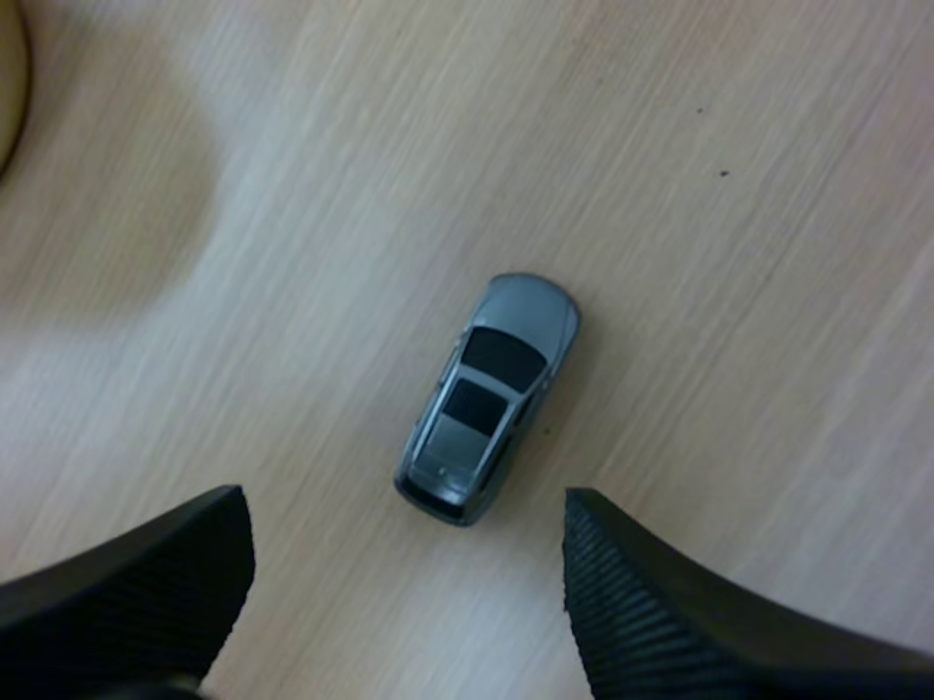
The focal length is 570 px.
How far should the jaws open to grab the small grey car at (x=486, y=397)? Answer: Somewhere near 25 millimeters.
How long do you think the small grey car at (x=486, y=397) is? Answer: About 64 millimeters, I think.
